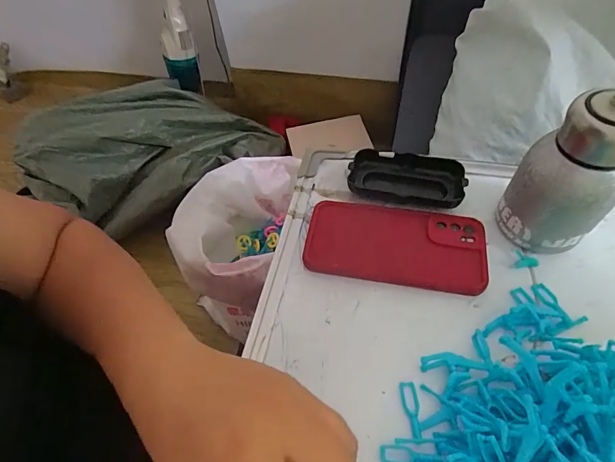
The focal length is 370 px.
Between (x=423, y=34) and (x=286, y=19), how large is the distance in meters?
0.37

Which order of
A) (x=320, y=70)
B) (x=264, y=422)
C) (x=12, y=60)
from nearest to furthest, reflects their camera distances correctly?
(x=264, y=422) → (x=320, y=70) → (x=12, y=60)

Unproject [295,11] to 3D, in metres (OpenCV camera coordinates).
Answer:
(-0.026, -0.471, 0.795)

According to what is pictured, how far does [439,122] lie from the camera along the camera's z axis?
24.37 inches

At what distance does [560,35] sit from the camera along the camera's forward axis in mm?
513

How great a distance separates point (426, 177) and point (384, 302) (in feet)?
0.47

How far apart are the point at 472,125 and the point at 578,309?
32.9 cm

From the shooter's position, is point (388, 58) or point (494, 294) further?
point (388, 58)

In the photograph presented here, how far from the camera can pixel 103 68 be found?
145.0 cm

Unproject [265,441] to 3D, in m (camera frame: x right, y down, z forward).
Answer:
(-0.021, 0.106, 0.186)

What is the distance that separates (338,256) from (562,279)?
19.3 cm

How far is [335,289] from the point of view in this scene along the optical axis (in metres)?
0.33

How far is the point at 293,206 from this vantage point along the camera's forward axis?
38.2cm

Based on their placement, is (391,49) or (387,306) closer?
(387,306)

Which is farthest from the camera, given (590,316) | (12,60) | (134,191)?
(12,60)

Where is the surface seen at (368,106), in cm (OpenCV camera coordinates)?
(18.0, -37.1, 109.9)

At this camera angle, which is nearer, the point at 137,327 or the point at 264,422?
the point at 264,422

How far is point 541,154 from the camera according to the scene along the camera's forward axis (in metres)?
0.29

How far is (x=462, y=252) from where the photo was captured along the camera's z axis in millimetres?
328

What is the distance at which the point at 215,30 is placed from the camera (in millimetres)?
1021

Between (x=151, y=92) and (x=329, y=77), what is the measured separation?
512 mm

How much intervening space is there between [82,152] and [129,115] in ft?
0.53

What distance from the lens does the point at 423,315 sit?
309 millimetres
